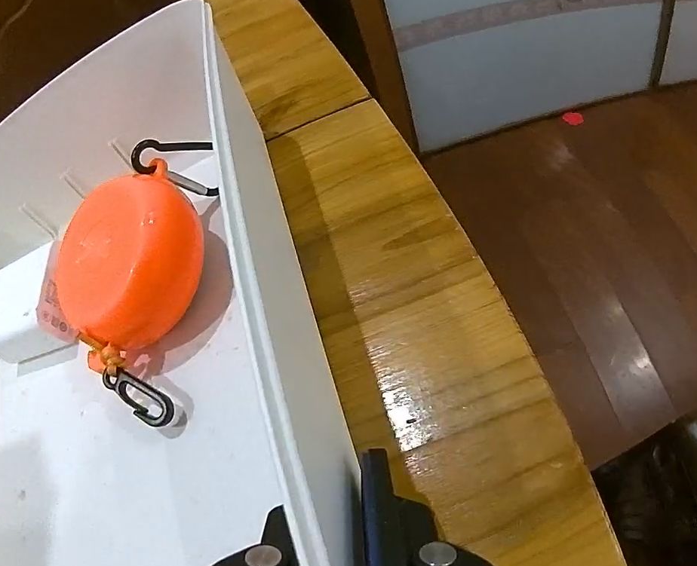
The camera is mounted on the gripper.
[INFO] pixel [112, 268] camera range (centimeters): 16.3
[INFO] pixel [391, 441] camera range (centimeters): 14.9
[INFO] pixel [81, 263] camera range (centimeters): 17.2
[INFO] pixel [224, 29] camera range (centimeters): 34.3
